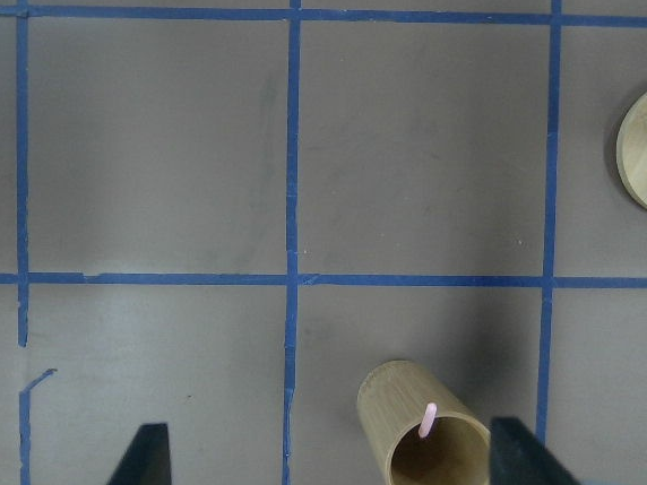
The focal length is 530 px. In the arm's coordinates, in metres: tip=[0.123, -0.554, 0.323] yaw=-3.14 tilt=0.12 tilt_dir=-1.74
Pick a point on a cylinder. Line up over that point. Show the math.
Cylinder: pixel (437, 473)
Where the gripper would land: (295, 307)
Gap right in the image ≈ 0.112 m
Gap up in the image ≈ -0.132 m
Image right, in the arm's axes = (cos(yaw), sin(yaw)) = (cos(-3.14), sin(-3.14)) = (-1.000, -0.002)
Image up, in the arm's axes = (-sin(yaw), cos(yaw)) = (0.002, -1.000)
Move = gap right × image right + gap up × image up = 0.112 × (-1.000, -0.002) + (-0.132) × (0.002, -1.000) = (-0.112, 0.132) m
Goal = tip + move = (0.123, -0.554) + (-0.112, 0.132) = (0.011, -0.422) m
Distance to move = √((-0.112)² + 0.132²) = 0.173 m
Lined up before the move (within 0.02 m)? 0.173 ≥ 0.02, so no
